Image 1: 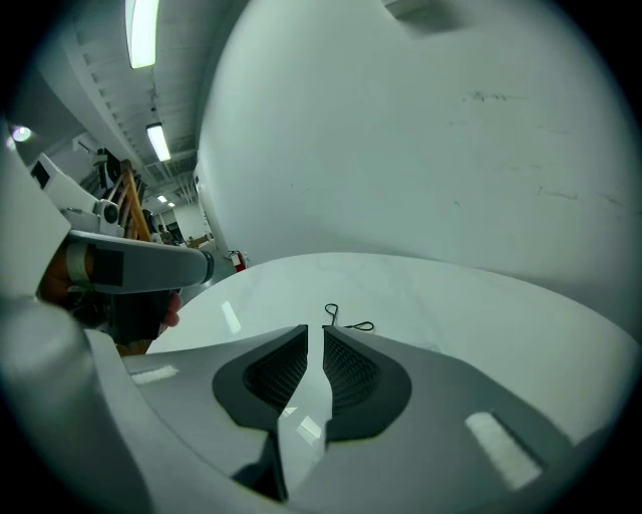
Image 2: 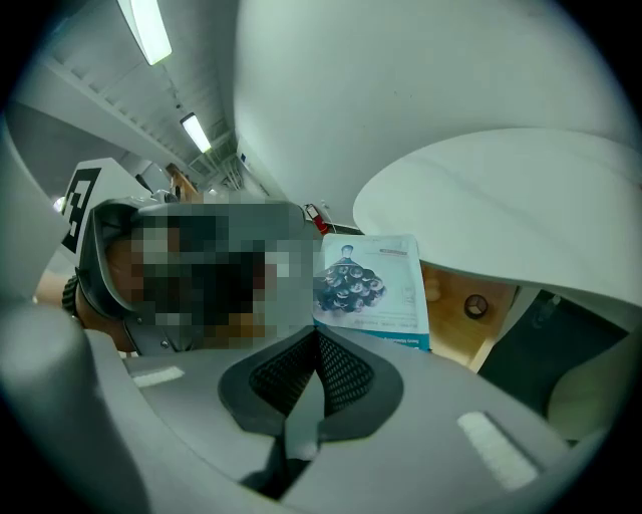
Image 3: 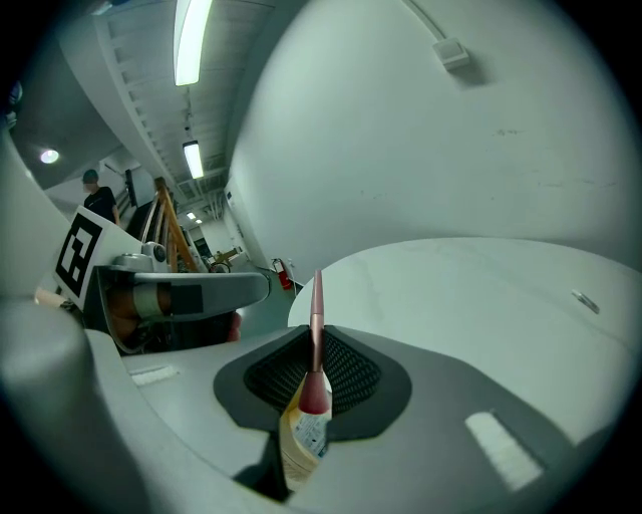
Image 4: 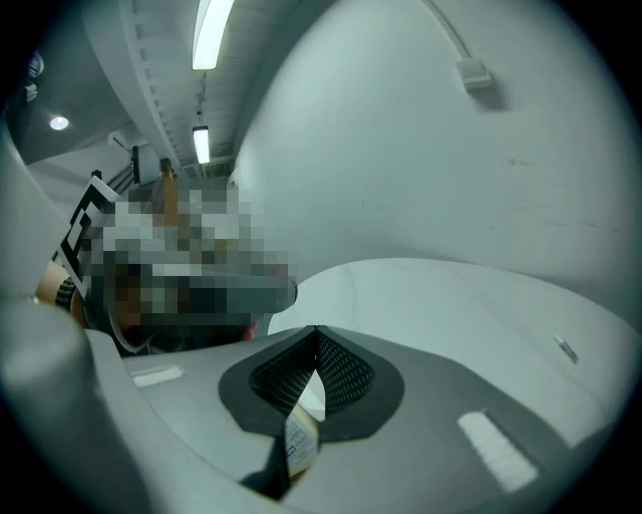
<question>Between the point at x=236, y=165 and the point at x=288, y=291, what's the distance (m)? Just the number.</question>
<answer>3.416</answer>
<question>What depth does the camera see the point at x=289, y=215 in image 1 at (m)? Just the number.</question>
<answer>0.627</answer>
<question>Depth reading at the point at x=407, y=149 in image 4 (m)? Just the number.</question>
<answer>0.422</answer>
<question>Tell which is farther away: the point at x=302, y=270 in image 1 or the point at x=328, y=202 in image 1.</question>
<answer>point at x=328, y=202 in image 1</answer>
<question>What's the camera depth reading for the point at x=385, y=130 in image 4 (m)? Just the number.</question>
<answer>0.451</answer>
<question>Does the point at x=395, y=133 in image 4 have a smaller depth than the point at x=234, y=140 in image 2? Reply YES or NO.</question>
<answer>YES</answer>
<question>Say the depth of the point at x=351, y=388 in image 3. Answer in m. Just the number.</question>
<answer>0.067</answer>
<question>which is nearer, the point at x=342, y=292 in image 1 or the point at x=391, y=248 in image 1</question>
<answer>point at x=342, y=292 in image 1</answer>
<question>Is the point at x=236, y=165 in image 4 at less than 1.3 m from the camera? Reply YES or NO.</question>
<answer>NO</answer>
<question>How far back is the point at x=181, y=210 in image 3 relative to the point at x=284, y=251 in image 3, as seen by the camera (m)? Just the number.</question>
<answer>1.808</answer>
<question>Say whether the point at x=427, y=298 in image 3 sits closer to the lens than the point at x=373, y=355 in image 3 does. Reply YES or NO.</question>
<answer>NO</answer>
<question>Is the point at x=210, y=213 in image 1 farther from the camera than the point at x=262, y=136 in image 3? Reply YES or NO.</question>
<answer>YES</answer>
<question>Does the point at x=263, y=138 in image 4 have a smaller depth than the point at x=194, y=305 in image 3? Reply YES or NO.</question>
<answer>NO</answer>
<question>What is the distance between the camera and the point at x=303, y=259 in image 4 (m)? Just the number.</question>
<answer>1.366</answer>
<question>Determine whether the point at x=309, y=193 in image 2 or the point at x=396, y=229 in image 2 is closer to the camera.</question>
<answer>point at x=396, y=229 in image 2</answer>
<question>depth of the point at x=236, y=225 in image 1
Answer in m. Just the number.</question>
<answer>1.365</answer>
